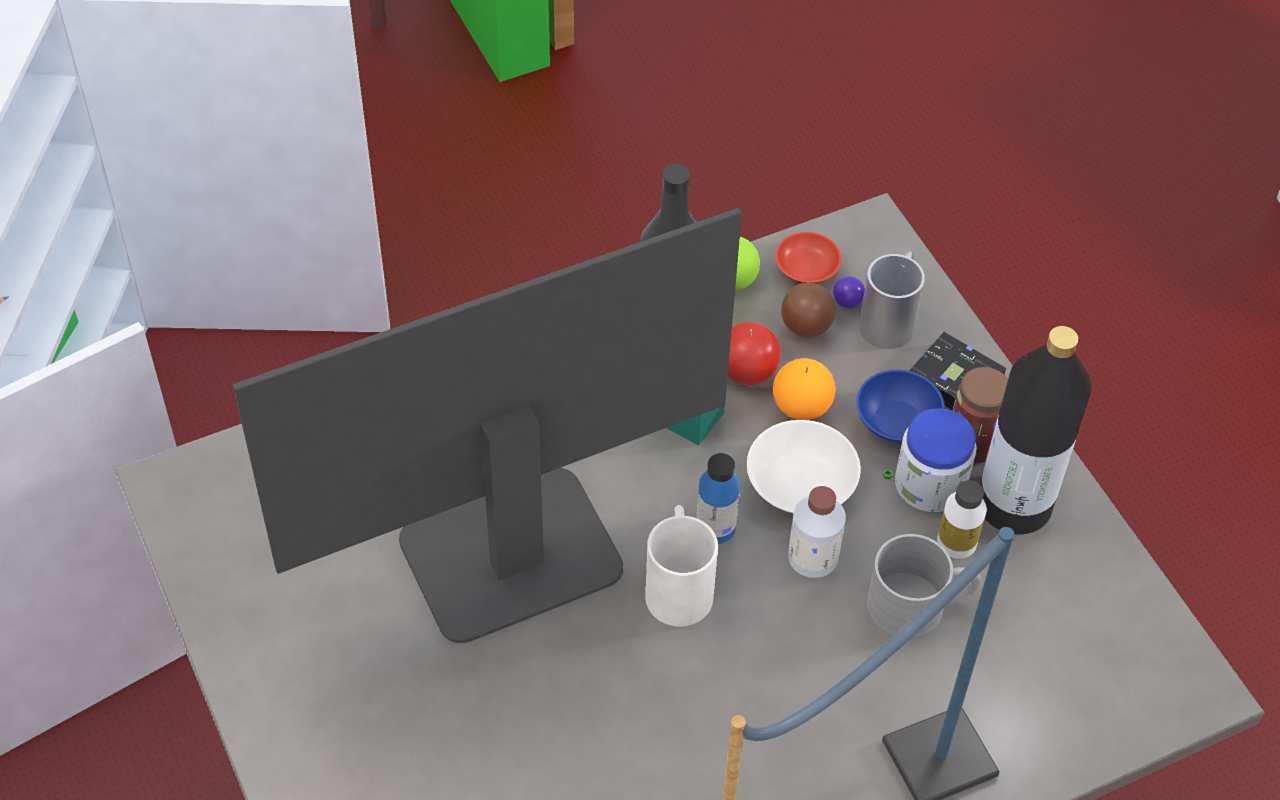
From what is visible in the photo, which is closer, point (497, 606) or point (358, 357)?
point (358, 357)

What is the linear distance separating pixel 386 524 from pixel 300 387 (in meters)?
0.284

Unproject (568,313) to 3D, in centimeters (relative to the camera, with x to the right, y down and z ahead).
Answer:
(-7.0, -8.5, 205.5)

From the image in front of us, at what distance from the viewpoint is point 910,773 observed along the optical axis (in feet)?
7.206

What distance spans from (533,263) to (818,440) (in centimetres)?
109.0

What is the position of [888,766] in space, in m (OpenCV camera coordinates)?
(0.264, 0.389, 2.217)

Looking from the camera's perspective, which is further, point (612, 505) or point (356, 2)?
point (356, 2)

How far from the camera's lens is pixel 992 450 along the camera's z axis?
7.632 ft

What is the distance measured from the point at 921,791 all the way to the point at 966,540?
0.306 metres

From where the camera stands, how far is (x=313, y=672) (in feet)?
7.451

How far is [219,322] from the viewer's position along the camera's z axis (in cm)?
331.9

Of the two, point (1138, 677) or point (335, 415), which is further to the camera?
point (1138, 677)

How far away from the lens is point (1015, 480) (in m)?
2.313

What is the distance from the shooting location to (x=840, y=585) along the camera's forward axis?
7.706ft

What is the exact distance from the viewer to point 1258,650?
3.023 m

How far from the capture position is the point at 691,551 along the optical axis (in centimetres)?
232.0

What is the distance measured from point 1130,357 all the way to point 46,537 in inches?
67.25
